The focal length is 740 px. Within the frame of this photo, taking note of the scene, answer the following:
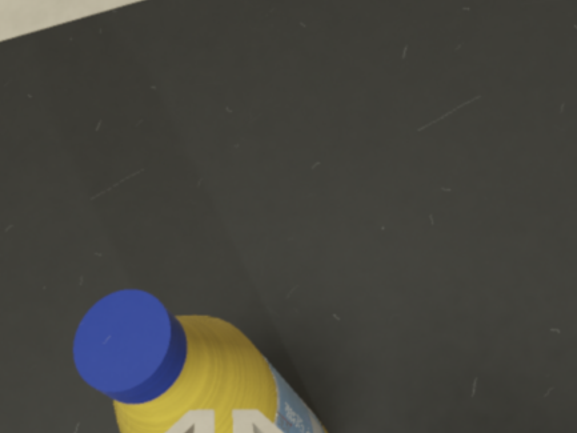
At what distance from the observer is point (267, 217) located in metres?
0.413

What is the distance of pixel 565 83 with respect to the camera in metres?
0.408

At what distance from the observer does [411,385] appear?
351 millimetres

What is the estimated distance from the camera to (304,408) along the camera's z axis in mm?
305

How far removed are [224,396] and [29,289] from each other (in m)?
0.245

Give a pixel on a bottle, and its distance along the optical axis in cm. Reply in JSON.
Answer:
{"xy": [187, 377], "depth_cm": 21.5}

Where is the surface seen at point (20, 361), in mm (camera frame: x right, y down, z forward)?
(-153, 83, 408)

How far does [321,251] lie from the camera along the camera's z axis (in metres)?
0.395

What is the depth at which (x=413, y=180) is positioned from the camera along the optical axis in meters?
0.402

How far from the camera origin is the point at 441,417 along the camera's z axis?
1.120ft

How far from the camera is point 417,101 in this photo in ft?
1.395

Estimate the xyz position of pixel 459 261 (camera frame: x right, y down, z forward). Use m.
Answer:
(0.083, 0.022, 0.374)
